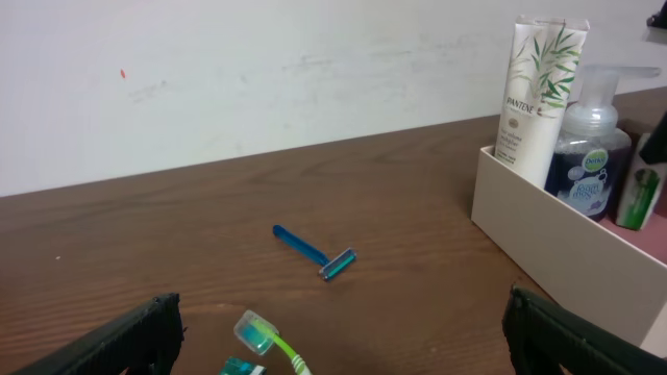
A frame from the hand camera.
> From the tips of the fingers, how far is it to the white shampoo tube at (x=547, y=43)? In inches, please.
The gap from the gripper tips to the white shampoo tube is around 10.9 inches.
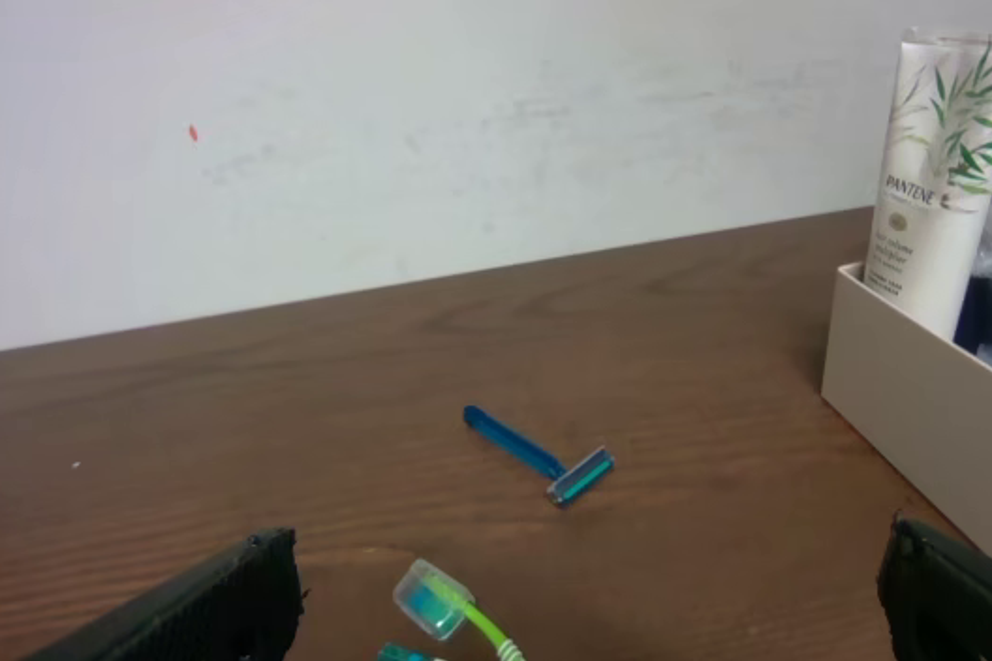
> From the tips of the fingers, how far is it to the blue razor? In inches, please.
The gap from the gripper tips to the blue razor is around 9.7 inches.
